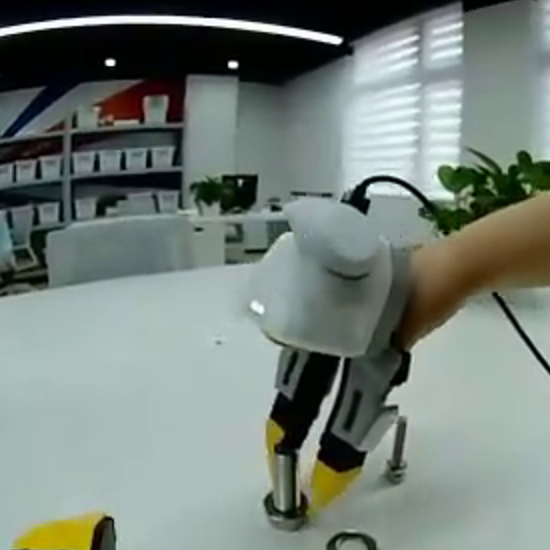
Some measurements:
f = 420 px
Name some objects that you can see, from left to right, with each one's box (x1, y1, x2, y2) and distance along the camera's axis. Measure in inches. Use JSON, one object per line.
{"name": "white storage bin", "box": [98, 148, 124, 174], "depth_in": 175.3}
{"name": "white storage bin", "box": [144, 94, 168, 124], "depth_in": 180.4}
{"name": "green potted plant", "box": [190, 176, 232, 214], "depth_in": 138.7}
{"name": "black monitor", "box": [222, 174, 258, 212], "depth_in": 145.1}

